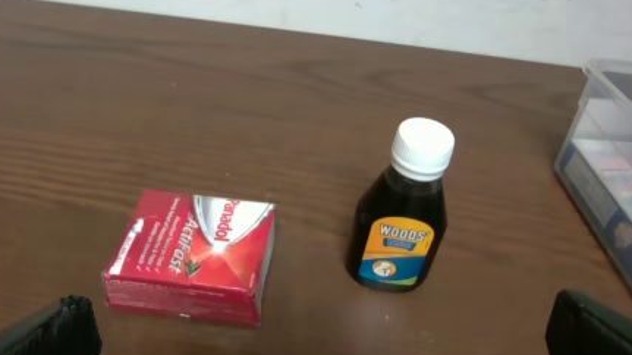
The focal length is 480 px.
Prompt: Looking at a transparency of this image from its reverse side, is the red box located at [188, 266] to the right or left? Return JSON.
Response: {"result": "right"}

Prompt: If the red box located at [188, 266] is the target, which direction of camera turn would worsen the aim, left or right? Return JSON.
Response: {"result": "right"}

